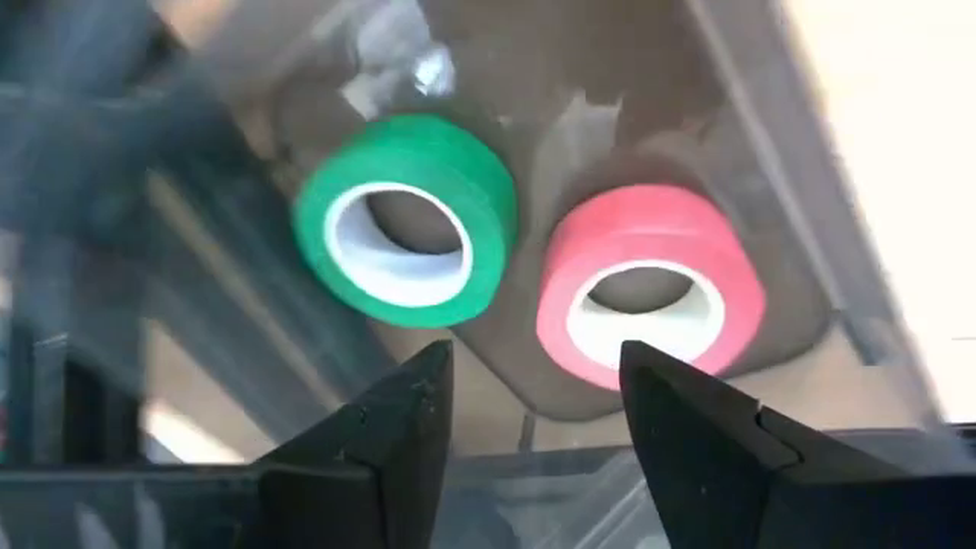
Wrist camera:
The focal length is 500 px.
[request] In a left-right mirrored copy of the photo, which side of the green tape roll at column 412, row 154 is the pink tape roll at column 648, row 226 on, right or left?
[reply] left
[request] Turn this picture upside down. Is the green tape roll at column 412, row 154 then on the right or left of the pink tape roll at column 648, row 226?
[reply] right
